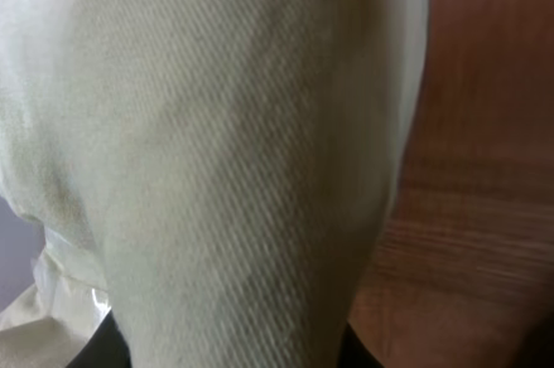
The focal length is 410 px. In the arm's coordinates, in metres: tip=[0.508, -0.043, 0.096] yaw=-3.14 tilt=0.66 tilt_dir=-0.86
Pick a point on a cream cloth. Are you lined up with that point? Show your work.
Cream cloth: at (191, 46)
Spot straight below the gripper: (338, 226)
Offset right in the picture ≈ 0.007 m, ignoring height (the point only appears left of the landing spot because of the viewpoint)
Offset up in the picture ≈ 0.049 m
Picture right, in the arm's axes = (cos(yaw), sin(yaw)) = (cos(-3.14), sin(-3.14)) = (-1.000, -0.002)
Picture up, in the arm's axes = (-sin(yaw), cos(yaw)) = (0.002, -1.000)
Move = offset right × picture right + offset up × picture up = 0.007 × (-1.000, -0.002) + 0.049 × (0.002, -1.000) = (-0.007, -0.049) m
Goal = tip + move = (0.508, -0.043) + (-0.007, -0.049) = (0.501, -0.092) m
Length of the move = √((-0.007)² + (-0.049)²) = 0.049 m
Lined up (within 0.02 m)? 0.049 ≥ 0.02, so no
